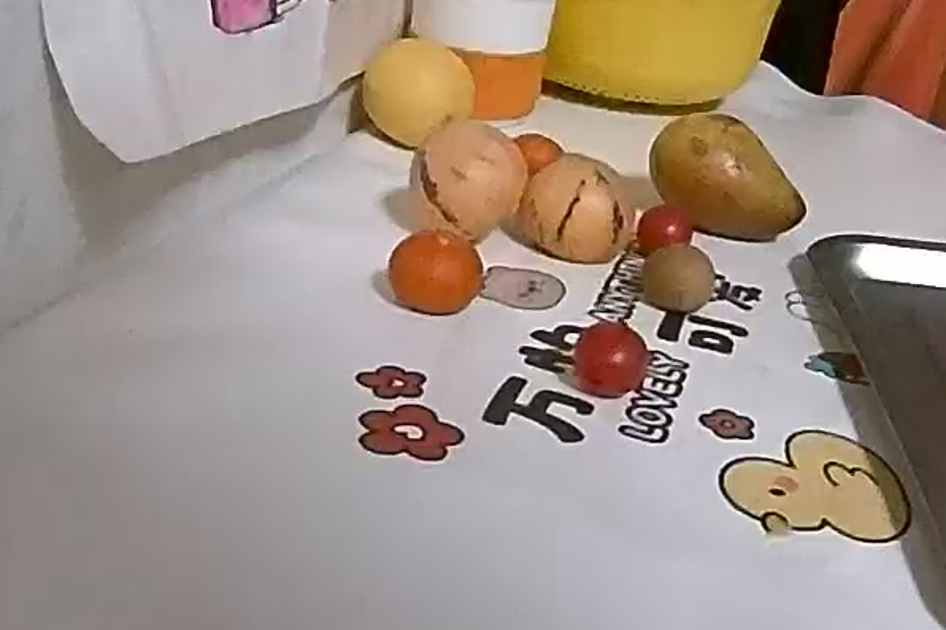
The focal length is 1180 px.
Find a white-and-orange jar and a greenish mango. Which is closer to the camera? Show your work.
White-and-orange jar: pixel (484, 13), depth ~ 60.9 cm
Greenish mango: pixel (726, 172), depth ~ 51.4 cm
Depths: 51.4 < 60.9
Answer: greenish mango
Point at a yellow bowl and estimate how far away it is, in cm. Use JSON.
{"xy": [670, 13], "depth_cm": 65.8}
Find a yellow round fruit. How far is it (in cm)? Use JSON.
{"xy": [419, 91], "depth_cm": 57.8}
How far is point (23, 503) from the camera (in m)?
0.29
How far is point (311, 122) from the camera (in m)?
0.56
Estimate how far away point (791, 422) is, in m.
0.38
